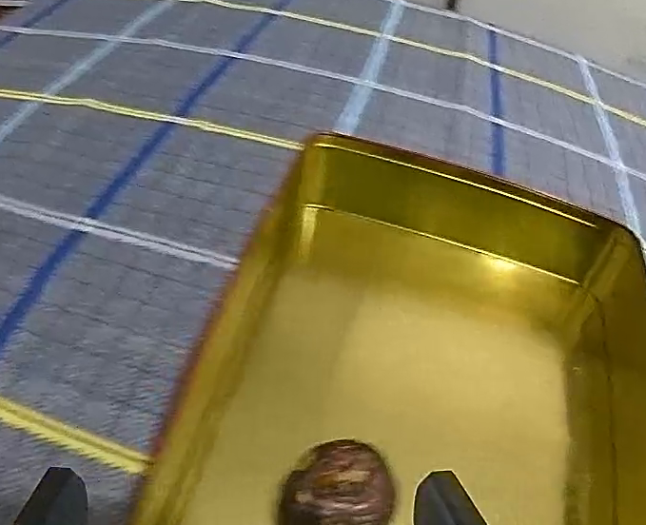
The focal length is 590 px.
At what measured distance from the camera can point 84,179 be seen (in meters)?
0.306

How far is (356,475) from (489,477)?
2.71 inches

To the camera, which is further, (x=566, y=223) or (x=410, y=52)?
(x=410, y=52)

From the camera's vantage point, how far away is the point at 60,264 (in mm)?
259

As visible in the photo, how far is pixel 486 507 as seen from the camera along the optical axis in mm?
206

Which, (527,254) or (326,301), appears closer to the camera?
(326,301)

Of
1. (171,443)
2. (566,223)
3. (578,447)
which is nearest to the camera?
(171,443)

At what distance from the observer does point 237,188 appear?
0.316 m

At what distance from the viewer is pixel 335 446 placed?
192mm

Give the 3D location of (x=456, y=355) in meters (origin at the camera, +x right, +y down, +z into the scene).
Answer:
(0.060, 0.041, 0.256)

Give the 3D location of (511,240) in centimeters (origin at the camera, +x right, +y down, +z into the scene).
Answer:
(9.9, -1.3, 29.5)

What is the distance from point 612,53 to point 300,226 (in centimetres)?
82.8

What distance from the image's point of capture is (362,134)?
1.229 ft

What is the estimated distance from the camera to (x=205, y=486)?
0.194 meters

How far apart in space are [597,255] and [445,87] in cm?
21.5

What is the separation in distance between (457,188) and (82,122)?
23.4cm

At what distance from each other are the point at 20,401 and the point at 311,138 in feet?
0.571

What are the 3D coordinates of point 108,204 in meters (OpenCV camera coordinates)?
(-0.112, -0.033, 0.294)

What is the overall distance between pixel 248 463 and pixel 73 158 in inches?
8.47

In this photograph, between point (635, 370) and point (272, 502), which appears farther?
point (635, 370)

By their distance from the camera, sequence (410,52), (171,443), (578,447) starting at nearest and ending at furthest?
(171,443)
(578,447)
(410,52)

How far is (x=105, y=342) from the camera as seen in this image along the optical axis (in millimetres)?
232

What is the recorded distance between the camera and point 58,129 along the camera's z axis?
338 millimetres
